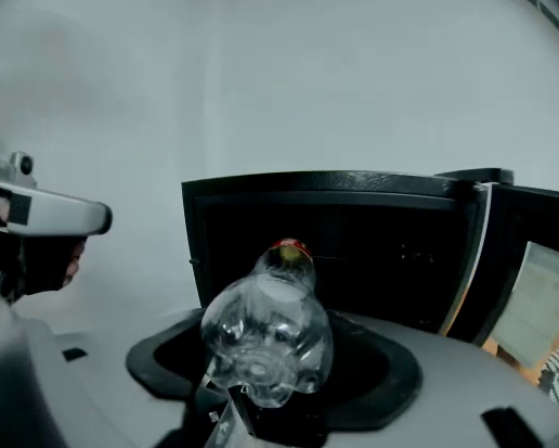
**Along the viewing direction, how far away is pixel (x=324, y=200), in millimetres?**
About 159 millimetres.

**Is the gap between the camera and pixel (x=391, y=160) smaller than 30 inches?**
Yes.

